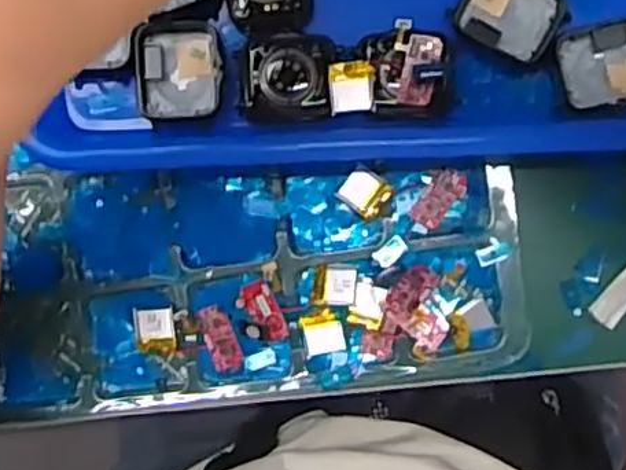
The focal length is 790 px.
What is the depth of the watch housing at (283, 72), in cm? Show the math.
Endpoints: (242, 58), (335, 58)
Real size ≈ 4.0 cm
Size in pixels = 335 - 242 = 93 px
Distance = focal length · real size / size in pixels = 790 · 4.0 / 93 = 34.0 cm
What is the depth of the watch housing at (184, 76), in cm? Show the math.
Endpoints: (180, 20), (179, 120)
Real size ≈ 4.3 cm
Size in pixels = √((180 - 179)² + (120 - 20)²) = 100 px
Distance = focal length · real size / size in pixels = 790 · 4.3 / 100 = 34.0 cm
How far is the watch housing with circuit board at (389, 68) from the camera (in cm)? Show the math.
Endpoints: (328, 68), (451, 68)
Real size ≈ 5.3 cm
Size in pixels = 451 - 328 = 123 px
Distance = focal length · real size / size in pixels = 790 · 5.3 / 123 = 34.0 cm
